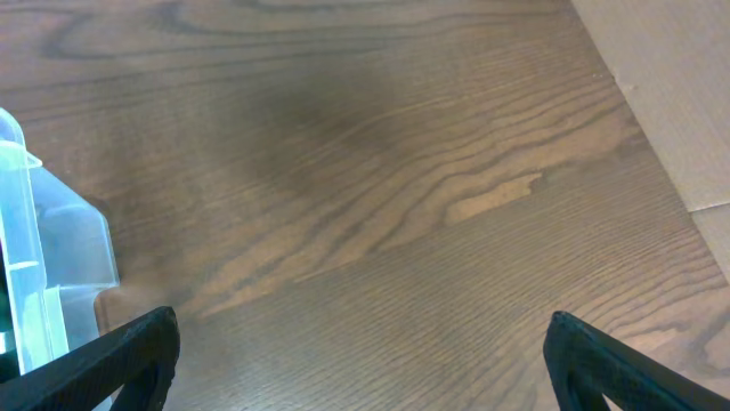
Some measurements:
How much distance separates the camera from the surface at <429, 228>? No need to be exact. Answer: 0.34 meters
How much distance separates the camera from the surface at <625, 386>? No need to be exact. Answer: 0.07 meters
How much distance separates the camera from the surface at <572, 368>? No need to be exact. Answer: 0.08 meters
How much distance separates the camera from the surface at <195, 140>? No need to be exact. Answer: 0.32 meters
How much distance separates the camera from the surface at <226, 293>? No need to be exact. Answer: 0.29 meters
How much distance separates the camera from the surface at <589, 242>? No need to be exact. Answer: 0.37 meters
